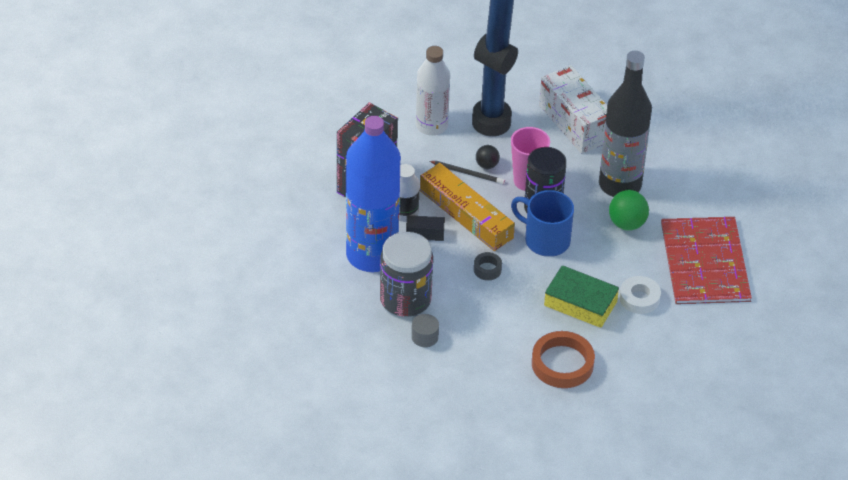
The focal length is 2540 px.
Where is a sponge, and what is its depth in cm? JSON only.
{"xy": [581, 296], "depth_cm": 417.8}
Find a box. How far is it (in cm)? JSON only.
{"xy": [574, 108], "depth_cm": 442.6}
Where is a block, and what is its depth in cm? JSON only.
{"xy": [426, 226], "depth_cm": 428.5}
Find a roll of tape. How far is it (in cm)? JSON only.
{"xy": [485, 272], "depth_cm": 423.2}
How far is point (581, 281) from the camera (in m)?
4.20
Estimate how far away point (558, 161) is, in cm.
426.7
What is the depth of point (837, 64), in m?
4.62
